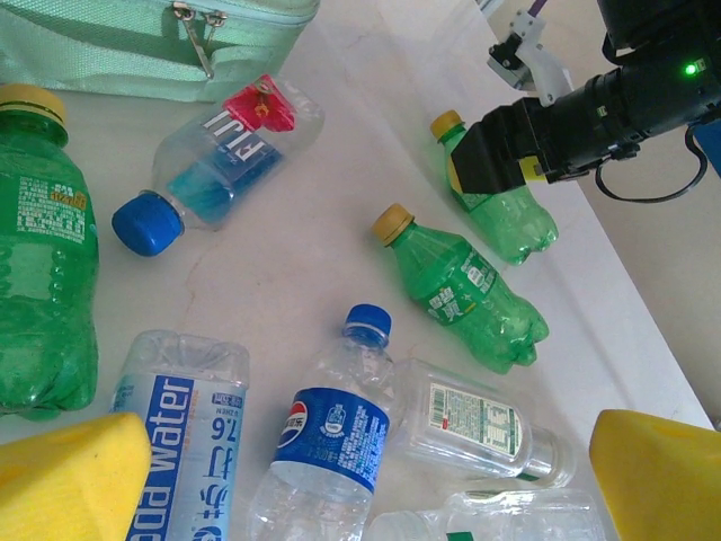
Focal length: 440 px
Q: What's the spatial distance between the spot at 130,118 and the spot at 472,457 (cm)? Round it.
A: About 31 cm
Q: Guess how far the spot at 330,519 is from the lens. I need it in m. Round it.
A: About 0.20 m
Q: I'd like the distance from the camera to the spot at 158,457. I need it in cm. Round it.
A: About 18 cm
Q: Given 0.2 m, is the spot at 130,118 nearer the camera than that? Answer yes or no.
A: No
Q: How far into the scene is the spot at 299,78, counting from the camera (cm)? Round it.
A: About 39 cm
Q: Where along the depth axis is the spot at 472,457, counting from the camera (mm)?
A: About 266 mm
